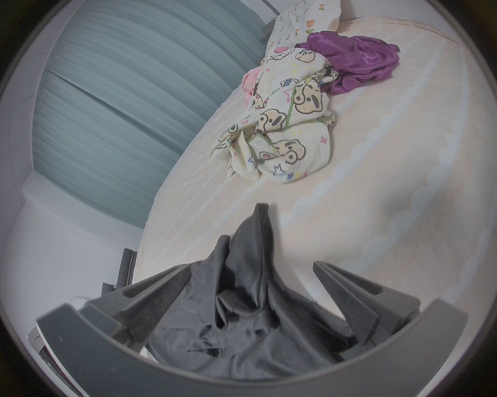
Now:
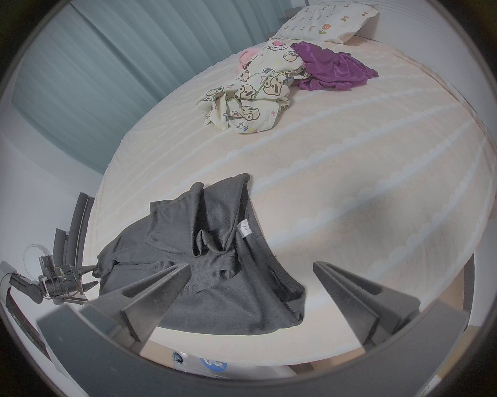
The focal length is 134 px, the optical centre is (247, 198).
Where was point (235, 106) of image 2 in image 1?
[263, 145]
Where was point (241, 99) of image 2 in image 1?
[267, 133]
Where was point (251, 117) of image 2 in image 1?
[295, 156]
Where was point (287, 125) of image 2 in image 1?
[350, 153]
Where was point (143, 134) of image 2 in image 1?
[170, 192]
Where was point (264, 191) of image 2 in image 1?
hidden
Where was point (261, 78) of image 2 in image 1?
[286, 94]
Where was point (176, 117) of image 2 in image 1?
[197, 171]
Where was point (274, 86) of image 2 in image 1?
[311, 98]
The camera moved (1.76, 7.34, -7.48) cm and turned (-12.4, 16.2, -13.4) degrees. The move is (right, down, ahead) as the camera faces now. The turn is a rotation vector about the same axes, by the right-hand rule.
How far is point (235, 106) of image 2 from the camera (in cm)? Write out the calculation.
In image 1: (263, 145)
Lens distortion: too large to triangulate
Estimated depth: about 22.8 cm
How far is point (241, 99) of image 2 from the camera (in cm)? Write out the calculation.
In image 1: (267, 133)
Lens distortion: too large to triangulate
Estimated depth: about 22.4 cm
